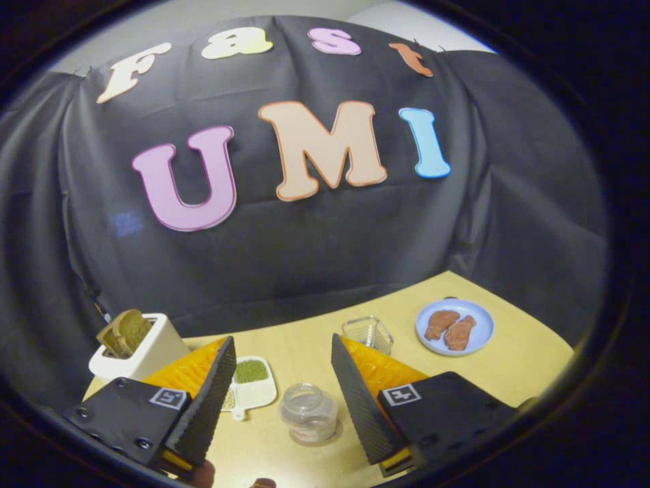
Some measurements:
<question>Which is nearest the camera out of the blue plate at pixel (x=455, y=327) and the white toaster at pixel (x=141, y=352)?
[a] the blue plate [b] the white toaster</question>
<answer>b</answer>
<question>depth from camera for the spot at pixel (x=292, y=333)
[a] 2.294 m [b] 0.218 m [c] 1.047 m [d] 0.478 m</question>
<answer>d</answer>
<question>Looking at this photo, what's the depth of the spot at pixel (x=294, y=133)?
[a] 0.542 m [b] 0.947 m</question>
<answer>a</answer>
<question>From where this photo was taken, how far away is the spot at pixel (x=422, y=315)?
[a] 0.226 m [b] 0.328 m [c] 0.475 m [d] 0.689 m</question>
<answer>c</answer>
<question>Report the depth value at the spot at pixel (x=292, y=294).
[a] 0.654 m [b] 1.144 m</question>
<answer>a</answer>
<question>The blue plate at pixel (x=455, y=327) to the white toaster at pixel (x=141, y=352), how far?
[a] 0.618 m [b] 0.391 m</question>
<answer>a</answer>
